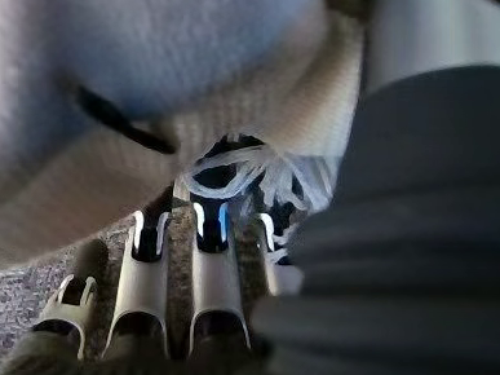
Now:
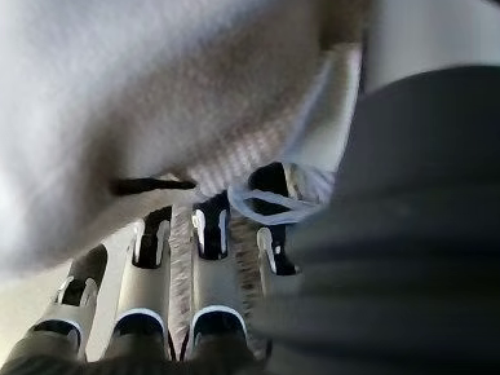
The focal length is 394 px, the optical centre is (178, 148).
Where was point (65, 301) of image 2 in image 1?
on the gripper
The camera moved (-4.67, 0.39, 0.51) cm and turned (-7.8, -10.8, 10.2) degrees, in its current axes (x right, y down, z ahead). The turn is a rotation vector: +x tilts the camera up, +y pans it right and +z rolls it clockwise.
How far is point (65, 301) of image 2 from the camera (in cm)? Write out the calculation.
In image 1: it moves with the camera, so can't triangulate
Depth ≈ 11.1 cm
